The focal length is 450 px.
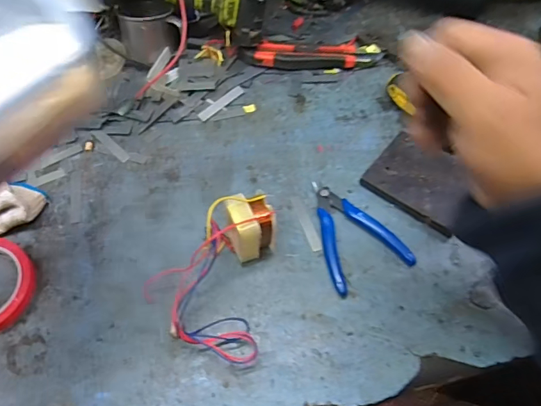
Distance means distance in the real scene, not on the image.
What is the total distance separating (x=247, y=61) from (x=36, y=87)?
0.393 meters

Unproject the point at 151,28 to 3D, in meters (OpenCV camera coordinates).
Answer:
(-0.143, -0.209, 0.542)

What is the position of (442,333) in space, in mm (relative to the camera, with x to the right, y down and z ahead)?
(150, 115, 397)

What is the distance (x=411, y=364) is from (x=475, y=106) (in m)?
0.223

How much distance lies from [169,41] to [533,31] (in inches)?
18.61

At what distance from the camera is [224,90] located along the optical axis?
55.4cm

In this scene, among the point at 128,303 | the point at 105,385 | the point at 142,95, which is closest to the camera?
the point at 105,385

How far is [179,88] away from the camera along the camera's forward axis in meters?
0.553

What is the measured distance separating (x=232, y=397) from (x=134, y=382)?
0.282ft

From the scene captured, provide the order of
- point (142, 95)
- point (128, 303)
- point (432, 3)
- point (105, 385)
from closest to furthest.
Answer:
point (105, 385) → point (128, 303) → point (142, 95) → point (432, 3)

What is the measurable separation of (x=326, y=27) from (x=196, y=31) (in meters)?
0.178

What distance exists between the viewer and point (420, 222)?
45.7 centimetres

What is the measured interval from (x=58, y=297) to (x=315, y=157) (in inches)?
11.87

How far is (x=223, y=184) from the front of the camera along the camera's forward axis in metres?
0.490

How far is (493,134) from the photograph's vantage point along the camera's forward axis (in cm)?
26.3

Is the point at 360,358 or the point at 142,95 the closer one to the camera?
the point at 360,358

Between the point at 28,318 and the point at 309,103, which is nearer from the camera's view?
the point at 28,318

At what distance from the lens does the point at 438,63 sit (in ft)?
0.890

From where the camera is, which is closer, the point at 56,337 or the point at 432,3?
the point at 56,337

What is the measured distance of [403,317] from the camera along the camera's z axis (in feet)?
1.331

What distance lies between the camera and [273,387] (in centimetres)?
37.3

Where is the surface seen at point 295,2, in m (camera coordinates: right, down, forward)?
(0.035, -0.282, 0.646)

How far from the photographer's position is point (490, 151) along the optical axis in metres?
0.268
